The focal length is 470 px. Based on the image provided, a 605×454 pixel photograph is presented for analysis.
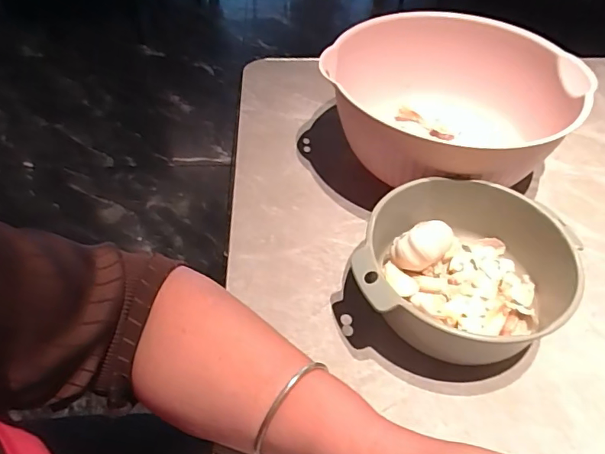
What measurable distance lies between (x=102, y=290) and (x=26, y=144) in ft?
5.32

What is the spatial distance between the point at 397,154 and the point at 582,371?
0.777ft

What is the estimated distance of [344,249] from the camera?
460mm

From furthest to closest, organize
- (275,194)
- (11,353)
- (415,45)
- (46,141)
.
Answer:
1. (46,141)
2. (415,45)
3. (275,194)
4. (11,353)

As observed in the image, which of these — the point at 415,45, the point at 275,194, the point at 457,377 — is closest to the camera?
the point at 457,377

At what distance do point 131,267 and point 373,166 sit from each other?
0.880 ft

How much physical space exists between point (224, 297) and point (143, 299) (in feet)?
0.19

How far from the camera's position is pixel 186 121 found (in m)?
1.85

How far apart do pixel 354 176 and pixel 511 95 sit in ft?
0.78

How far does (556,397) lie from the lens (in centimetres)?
36.2

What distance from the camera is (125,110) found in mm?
1840

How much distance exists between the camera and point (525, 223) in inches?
16.36

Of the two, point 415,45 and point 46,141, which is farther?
point 46,141

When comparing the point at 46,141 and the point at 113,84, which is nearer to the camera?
the point at 46,141

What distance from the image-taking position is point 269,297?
0.42m

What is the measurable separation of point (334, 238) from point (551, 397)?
0.23 m

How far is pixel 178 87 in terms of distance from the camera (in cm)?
198.7

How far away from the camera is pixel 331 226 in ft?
1.58

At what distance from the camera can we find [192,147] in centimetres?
175.0

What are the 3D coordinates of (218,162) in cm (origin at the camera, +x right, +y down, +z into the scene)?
(-29.9, -22.8, 167.4)

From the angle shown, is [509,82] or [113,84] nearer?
[509,82]

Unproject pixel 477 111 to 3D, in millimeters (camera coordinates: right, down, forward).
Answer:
(216, -143, 587)

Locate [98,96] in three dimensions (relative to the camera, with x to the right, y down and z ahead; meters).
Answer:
(-0.803, -0.512, 1.861)
